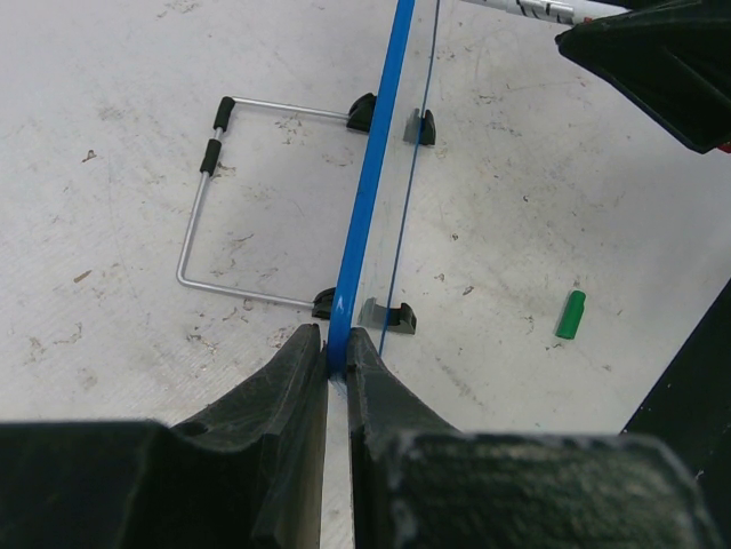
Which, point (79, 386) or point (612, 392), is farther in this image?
point (612, 392)

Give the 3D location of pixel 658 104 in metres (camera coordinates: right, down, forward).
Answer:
(0.128, -0.074, 0.218)

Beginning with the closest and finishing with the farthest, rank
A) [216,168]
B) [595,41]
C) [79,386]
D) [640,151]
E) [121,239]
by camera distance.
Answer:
[595,41] < [79,386] < [121,239] < [216,168] < [640,151]

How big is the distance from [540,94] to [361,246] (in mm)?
400

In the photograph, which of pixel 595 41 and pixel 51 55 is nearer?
pixel 595 41

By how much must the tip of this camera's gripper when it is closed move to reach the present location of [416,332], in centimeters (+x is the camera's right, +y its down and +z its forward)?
(4.7, 2.4, 21.7)

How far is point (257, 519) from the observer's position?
0.190 feet

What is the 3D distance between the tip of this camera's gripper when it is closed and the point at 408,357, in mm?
218

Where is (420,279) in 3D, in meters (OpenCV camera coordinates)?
(0.042, 0.004, 0.380)

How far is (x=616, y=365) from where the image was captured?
393 mm

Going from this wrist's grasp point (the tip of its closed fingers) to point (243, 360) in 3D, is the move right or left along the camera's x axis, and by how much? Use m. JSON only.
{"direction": "left", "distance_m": 0.073}

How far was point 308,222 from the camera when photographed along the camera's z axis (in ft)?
1.232

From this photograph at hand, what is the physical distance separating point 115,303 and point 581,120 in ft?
1.400

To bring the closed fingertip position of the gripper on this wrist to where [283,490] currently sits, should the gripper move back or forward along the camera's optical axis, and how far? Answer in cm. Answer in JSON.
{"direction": "back", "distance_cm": 8.6}

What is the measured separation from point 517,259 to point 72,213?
0.337 meters

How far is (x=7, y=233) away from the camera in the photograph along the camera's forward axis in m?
0.326

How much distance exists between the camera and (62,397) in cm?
30.3

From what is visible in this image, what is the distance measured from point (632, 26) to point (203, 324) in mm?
289

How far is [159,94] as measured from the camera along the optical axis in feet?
1.255

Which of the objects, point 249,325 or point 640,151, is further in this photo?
point 640,151

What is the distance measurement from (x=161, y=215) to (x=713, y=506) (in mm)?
461

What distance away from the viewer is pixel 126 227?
345mm

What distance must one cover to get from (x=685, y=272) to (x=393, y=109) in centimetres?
39.5

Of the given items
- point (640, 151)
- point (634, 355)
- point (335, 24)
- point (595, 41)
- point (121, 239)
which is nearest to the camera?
point (595, 41)

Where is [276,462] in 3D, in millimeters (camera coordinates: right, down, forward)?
(-11, 23, 60)

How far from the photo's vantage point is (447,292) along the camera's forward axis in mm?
382

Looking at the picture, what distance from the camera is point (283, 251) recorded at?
364mm
